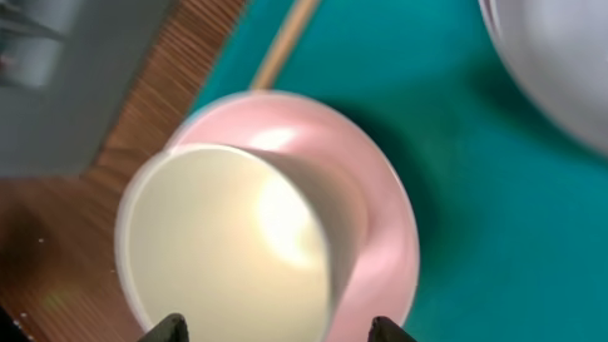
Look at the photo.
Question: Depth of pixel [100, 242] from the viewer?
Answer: 10.4 inches

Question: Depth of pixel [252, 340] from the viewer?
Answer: 5.0 inches

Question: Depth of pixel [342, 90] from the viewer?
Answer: 7.5 inches

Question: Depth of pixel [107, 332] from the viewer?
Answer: 10.7 inches

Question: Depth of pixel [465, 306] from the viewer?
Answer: 7.1 inches

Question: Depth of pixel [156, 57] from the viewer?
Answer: 9.1 inches

